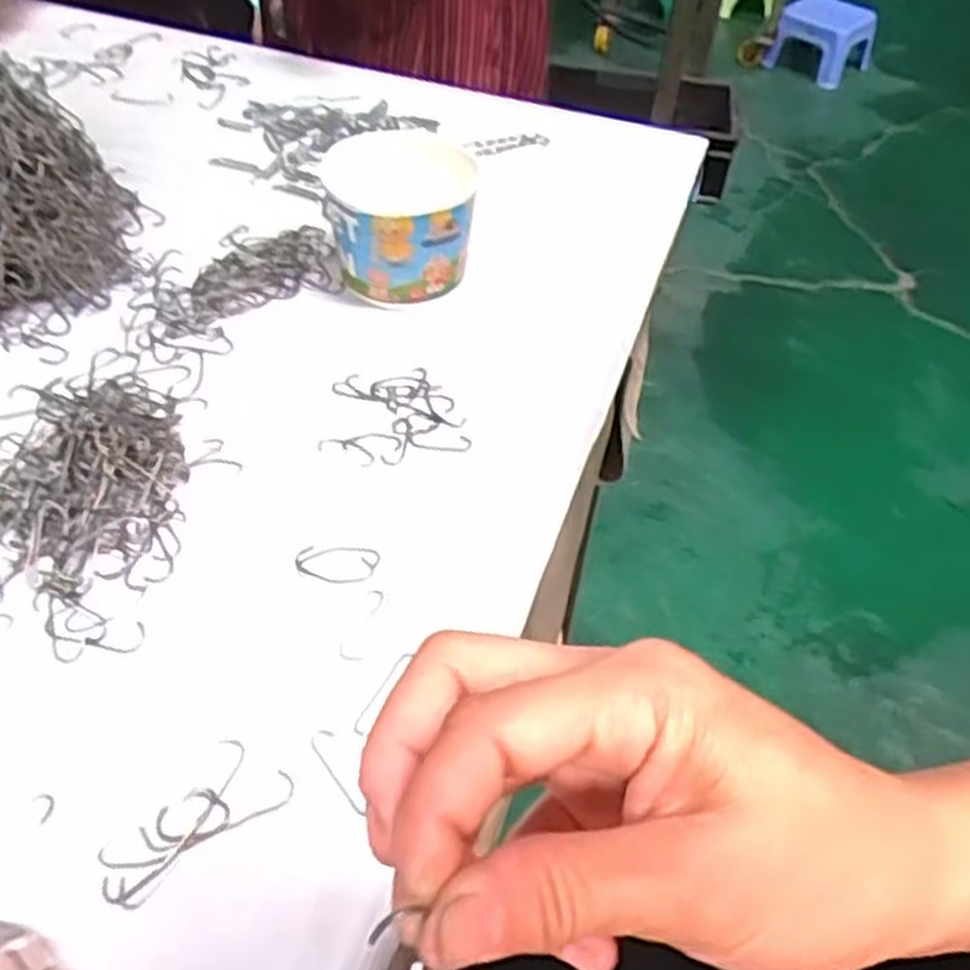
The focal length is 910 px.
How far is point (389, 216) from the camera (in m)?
0.522
